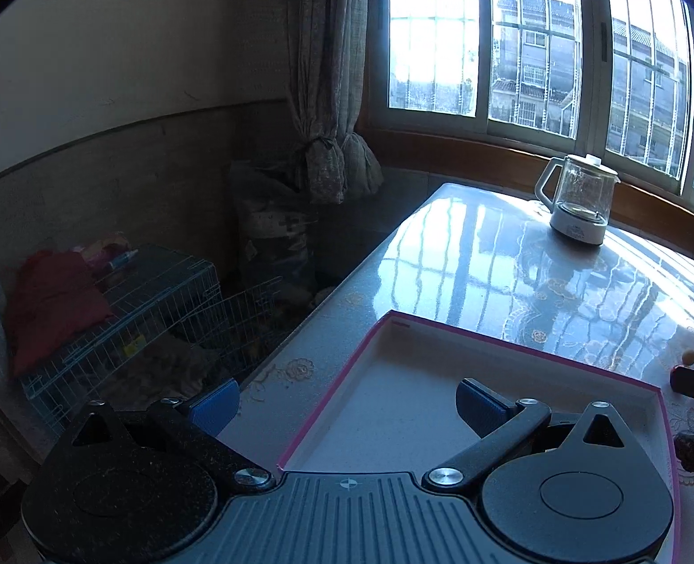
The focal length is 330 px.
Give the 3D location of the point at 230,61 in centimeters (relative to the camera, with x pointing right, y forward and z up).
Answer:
(-55.9, 126.7, 107.4)

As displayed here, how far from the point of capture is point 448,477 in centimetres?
5.9

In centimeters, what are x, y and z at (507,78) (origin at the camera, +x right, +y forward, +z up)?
(62.1, 100.6, 80.6)

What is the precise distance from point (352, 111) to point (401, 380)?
3.927ft

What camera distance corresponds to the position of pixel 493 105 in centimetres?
107.9

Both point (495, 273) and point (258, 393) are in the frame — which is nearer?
point (258, 393)

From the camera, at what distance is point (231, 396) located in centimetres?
12.3

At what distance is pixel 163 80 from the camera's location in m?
1.025

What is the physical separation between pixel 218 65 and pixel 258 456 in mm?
1622

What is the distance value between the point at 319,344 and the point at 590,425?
0.851 ft

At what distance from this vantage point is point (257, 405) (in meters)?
0.246

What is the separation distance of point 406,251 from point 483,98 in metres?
0.978

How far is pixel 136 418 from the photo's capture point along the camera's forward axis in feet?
0.259

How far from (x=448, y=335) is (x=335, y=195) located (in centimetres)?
98.2

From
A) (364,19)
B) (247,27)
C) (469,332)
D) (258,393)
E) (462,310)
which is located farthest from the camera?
(247,27)

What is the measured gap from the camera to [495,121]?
3.594ft

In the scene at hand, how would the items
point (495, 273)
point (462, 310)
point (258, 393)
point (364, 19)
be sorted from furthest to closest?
point (364, 19) > point (495, 273) > point (462, 310) > point (258, 393)

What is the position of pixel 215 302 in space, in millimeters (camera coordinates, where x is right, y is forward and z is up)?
(-445, 1061, -64)

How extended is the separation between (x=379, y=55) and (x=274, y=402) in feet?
4.527

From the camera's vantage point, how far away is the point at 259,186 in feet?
4.499

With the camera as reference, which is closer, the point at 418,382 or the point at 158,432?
the point at 158,432

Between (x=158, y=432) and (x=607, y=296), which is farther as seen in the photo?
(x=607, y=296)

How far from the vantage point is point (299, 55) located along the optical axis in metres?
0.986
